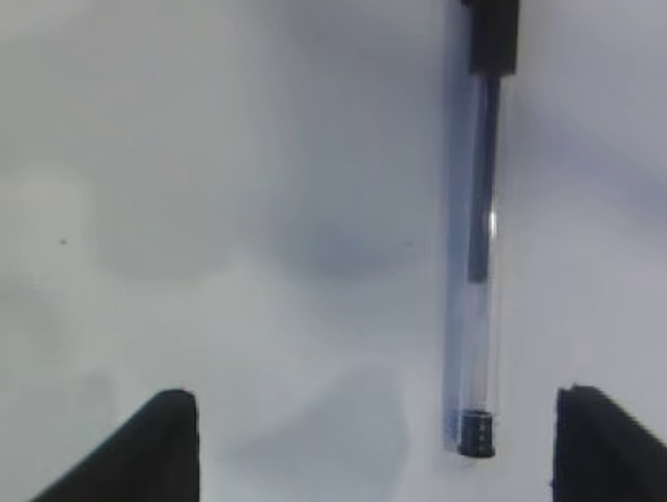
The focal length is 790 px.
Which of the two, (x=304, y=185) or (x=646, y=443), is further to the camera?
(x=304, y=185)

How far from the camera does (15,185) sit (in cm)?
18.5

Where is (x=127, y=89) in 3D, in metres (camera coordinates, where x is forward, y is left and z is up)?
(0.184, 0.047, 0.037)

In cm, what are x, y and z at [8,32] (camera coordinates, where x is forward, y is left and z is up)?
(18.6, 7.5, 5.0)

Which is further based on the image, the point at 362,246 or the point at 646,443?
the point at 362,246

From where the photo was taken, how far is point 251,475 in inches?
7.00

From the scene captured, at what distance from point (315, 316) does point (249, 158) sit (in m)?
0.039

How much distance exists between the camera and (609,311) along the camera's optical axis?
173 millimetres

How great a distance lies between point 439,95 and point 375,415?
7.4cm

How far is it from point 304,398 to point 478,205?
58mm

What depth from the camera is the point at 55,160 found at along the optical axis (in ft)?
0.604

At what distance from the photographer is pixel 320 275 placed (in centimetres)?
17.9

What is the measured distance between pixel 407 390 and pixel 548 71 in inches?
3.09

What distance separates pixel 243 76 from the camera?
0.596 ft

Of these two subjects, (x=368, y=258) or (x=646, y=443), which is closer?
(x=646, y=443)

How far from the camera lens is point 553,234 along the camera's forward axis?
0.175 metres

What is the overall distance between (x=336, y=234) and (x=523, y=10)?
6.6cm

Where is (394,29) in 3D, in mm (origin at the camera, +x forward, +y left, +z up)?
(180, -14, 51)

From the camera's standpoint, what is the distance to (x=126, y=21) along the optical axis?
0.184 meters

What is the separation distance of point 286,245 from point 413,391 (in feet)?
0.142

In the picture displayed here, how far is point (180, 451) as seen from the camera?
0.110 meters
